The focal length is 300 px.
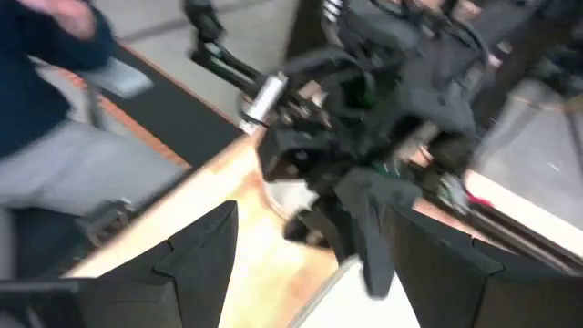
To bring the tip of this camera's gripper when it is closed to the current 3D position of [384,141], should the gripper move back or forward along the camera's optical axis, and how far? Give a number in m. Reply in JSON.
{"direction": "forward", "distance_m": 0.086}

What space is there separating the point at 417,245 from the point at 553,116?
4408 mm

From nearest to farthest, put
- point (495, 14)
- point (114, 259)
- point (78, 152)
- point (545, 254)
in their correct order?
point (495, 14) < point (114, 259) < point (545, 254) < point (78, 152)

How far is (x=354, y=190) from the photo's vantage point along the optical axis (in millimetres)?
209

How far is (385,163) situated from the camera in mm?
210

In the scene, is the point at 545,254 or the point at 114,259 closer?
the point at 114,259

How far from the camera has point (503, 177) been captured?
7.339 ft

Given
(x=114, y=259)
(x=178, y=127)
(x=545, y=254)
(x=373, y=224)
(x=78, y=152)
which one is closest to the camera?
(x=373, y=224)

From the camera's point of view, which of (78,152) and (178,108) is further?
(178,108)

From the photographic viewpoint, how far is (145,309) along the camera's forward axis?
0.048 meters

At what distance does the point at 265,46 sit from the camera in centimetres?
271.1

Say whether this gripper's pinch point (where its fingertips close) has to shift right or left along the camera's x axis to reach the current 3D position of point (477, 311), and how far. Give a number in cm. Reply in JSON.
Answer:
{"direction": "right", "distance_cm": 2.9}

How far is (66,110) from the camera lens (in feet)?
2.454

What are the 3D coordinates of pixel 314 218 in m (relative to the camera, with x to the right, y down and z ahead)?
(0.020, 0.046, 0.248)

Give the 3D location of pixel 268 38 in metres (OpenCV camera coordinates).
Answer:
(-0.211, -1.192, 2.839)

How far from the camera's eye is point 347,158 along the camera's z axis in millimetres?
224

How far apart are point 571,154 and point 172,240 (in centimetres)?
381.1

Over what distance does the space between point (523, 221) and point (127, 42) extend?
2.588m

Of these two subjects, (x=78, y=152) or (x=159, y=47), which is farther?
(x=159, y=47)

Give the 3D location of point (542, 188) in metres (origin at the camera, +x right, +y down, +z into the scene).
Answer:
(1.953, 0.196, 2.264)

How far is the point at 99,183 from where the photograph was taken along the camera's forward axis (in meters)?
0.697

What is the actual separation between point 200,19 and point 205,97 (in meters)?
1.371

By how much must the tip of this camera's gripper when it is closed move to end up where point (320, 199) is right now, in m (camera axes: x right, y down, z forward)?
(0.015, 0.013, 0.139)

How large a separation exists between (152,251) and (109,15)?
9.949 ft

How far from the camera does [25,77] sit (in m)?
0.646

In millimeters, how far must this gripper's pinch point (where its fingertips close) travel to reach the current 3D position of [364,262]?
95

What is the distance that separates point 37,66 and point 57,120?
129 mm
